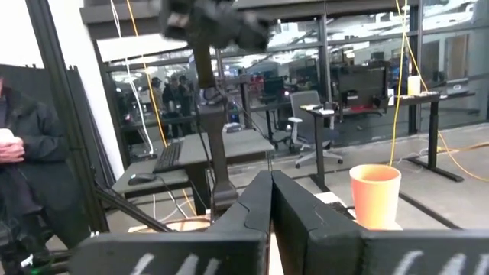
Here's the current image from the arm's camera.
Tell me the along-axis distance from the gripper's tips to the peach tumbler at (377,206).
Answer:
28.5 centimeters ahead.
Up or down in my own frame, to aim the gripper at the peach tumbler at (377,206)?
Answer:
Go down.
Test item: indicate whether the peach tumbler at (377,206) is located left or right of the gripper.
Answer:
That's right.
